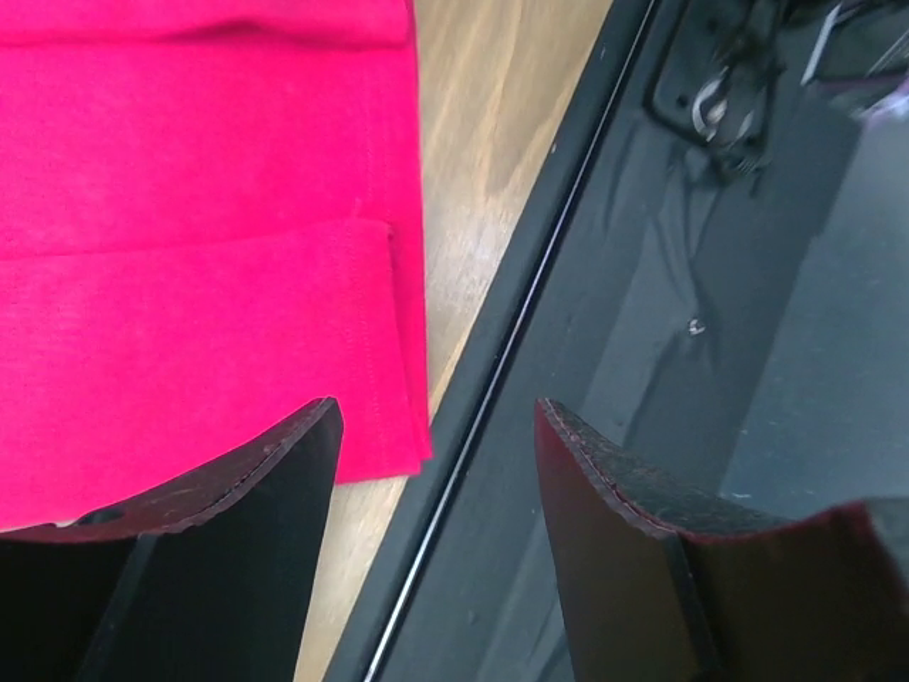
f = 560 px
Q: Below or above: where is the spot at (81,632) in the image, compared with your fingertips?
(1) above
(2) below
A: (2) below
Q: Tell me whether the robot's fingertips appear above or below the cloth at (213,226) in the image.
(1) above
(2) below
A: (2) below
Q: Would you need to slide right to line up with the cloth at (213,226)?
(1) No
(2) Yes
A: (1) No
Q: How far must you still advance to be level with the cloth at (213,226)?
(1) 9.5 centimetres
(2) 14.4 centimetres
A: (1) 9.5 centimetres
